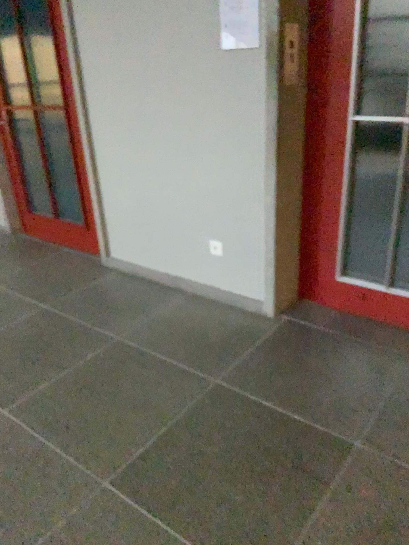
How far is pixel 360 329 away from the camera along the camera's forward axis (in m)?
2.50

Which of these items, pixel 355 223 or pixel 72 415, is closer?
pixel 72 415

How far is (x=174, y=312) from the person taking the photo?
2.78 m

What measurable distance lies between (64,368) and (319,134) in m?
1.77

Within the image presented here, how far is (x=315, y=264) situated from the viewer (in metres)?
2.67

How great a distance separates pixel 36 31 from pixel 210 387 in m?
3.17

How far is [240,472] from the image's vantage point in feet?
5.50

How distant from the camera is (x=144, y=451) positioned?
5.88 feet

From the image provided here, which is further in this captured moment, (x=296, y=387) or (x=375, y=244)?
(x=375, y=244)

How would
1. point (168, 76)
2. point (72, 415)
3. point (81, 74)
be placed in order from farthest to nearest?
point (81, 74) → point (168, 76) → point (72, 415)

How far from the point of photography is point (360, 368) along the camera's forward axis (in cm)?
219

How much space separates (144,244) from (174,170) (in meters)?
0.63

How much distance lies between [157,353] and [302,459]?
95 cm

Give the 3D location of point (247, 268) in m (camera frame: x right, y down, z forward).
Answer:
(0.25, 0.01, 2.68)

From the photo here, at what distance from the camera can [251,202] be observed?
8.17 feet

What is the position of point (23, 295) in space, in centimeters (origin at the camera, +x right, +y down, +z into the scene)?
(-120, 20, 307)

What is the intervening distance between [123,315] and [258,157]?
1214mm

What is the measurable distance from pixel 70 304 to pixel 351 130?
1937mm

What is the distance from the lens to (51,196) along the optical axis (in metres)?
3.78

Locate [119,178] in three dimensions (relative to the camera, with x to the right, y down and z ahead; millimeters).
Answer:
(-567, -590, 3090)

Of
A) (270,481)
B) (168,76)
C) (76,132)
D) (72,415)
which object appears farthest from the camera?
(76,132)

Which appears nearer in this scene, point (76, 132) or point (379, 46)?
point (379, 46)

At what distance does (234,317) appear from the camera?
270cm
